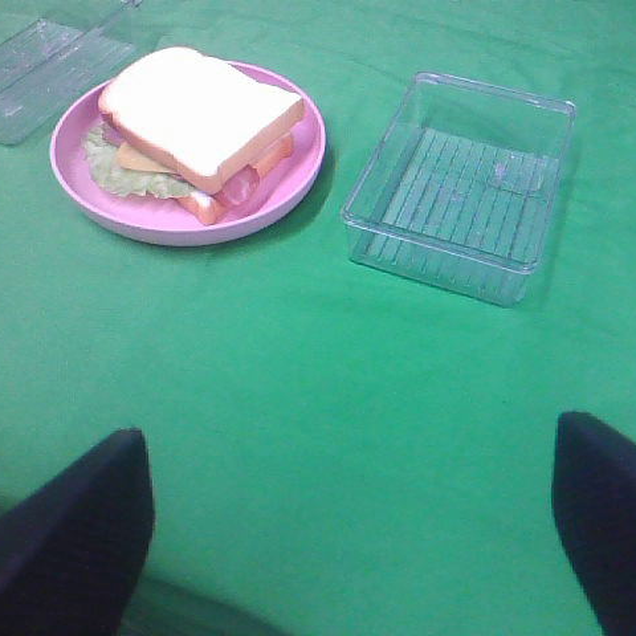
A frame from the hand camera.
measured fingertip distance to the box at [447, 208]: 40.8cm
wrist-cam fingertip alignment to the bread slice at [198, 115]: 9.7cm to the left, 2.0cm up
jaw tip to the plate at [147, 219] distance: 39.4cm
